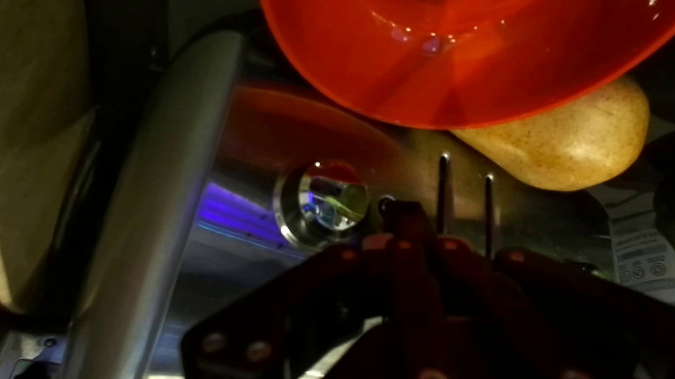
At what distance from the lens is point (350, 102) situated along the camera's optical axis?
17.1cm

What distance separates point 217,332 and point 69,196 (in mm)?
248

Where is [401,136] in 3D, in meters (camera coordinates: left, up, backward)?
(-0.031, 0.026, -0.191)

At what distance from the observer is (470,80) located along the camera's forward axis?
0.17 meters

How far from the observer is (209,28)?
180 millimetres

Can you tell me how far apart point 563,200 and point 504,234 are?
2.61 inches

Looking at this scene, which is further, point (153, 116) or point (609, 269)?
point (609, 269)

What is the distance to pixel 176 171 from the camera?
14.4 centimetres

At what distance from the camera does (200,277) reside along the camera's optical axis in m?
0.14

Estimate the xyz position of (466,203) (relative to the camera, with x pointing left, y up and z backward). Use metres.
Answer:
(-0.064, -0.007, -0.200)

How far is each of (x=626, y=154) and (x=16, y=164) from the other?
27.7cm

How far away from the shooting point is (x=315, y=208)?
5.98 inches

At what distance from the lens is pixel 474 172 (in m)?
0.21

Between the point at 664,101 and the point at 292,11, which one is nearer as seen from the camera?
the point at 292,11

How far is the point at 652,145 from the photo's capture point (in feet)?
0.82

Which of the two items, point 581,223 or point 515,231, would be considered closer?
point 515,231

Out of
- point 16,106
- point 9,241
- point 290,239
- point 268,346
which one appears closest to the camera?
point 268,346

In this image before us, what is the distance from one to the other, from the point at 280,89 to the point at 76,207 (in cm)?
20.7

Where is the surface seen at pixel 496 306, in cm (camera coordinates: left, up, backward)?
(-3.6, -2.7, -9.2)

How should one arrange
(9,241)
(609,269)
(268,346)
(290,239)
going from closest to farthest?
(268,346) < (290,239) < (9,241) < (609,269)

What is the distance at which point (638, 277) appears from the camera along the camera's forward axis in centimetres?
30.3

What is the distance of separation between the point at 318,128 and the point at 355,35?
0.144 ft

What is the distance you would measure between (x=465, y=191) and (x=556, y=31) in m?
0.08
